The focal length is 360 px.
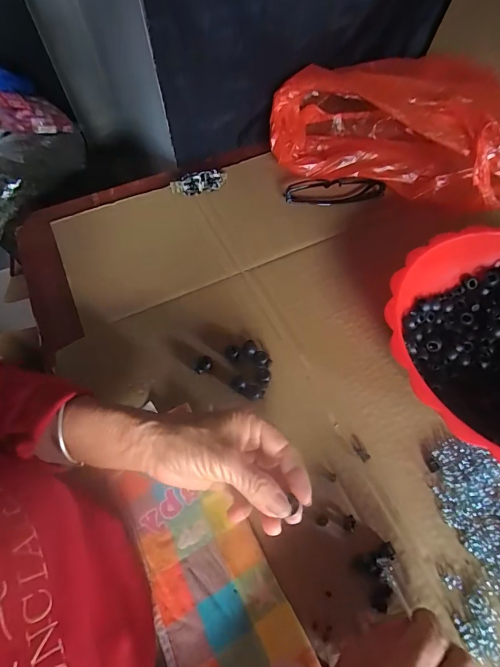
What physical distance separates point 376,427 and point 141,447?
21.6 centimetres

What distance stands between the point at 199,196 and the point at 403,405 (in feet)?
1.248

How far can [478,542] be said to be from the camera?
0.295m

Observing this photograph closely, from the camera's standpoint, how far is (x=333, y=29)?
0.461 metres

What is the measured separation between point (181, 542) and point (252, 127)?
546mm

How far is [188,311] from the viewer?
420 millimetres

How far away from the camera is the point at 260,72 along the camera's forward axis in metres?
0.494

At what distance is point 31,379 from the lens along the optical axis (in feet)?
1.010

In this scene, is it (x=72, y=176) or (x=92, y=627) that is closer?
(x=92, y=627)

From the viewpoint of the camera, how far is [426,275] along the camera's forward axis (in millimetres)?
370

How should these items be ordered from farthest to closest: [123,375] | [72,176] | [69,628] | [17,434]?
1. [72,176]
2. [123,375]
3. [17,434]
4. [69,628]

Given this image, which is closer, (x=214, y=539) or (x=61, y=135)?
(x=214, y=539)

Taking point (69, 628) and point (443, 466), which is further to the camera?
point (443, 466)

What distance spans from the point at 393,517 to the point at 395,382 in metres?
0.125

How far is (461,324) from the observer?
0.378 m

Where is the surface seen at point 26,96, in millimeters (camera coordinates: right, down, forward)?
(-454, -481, 742)

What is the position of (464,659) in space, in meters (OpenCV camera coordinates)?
(0.131, 0.200, 0.223)

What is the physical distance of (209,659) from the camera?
0.262 m

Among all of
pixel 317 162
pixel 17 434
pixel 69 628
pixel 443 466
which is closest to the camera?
pixel 69 628

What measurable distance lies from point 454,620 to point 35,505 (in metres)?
0.310

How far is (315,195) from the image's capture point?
0.488m

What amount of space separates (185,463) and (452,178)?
0.463 metres

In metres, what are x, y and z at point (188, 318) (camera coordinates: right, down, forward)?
(-0.070, -0.017, 0.413)
